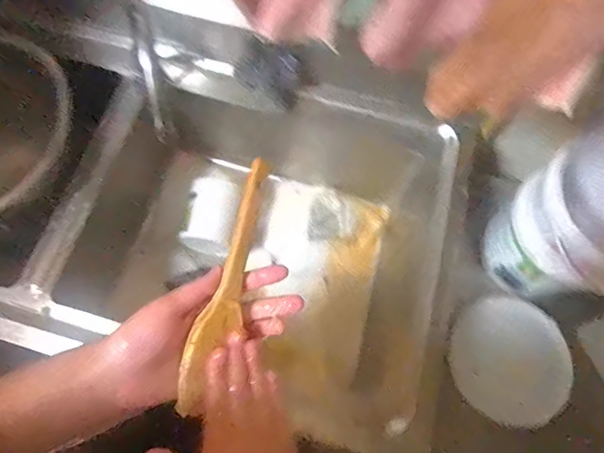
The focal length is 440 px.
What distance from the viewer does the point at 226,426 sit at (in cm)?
34.1

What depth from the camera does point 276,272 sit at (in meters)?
0.37

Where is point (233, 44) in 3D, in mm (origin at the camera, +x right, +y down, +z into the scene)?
(-125, -329, 789)

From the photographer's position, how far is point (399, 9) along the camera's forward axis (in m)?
0.26

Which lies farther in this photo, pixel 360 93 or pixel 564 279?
pixel 360 93

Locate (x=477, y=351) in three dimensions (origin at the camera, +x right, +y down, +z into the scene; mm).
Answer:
(304, 217, 779)

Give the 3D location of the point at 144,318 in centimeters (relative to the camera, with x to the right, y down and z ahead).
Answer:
(-11.9, 6.9, 32.7)

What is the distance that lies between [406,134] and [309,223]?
10.56 inches

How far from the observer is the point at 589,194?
0.60 meters

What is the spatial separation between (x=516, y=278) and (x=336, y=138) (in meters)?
0.41

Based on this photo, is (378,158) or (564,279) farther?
(378,158)

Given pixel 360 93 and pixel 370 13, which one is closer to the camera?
pixel 370 13

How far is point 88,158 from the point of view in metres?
0.71

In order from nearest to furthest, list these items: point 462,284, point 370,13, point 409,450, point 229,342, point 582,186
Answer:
point 370,13, point 229,342, point 582,186, point 409,450, point 462,284

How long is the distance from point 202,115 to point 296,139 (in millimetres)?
200

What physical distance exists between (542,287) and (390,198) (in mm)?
310

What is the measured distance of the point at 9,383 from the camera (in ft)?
1.05

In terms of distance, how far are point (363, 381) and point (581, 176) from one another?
47.1 cm

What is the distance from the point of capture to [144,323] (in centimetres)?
32.7

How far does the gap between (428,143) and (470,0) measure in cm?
55.5

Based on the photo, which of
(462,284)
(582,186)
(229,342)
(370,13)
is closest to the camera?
(370,13)

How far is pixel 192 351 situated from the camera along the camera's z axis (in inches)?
13.18

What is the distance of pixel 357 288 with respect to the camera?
34.76 inches
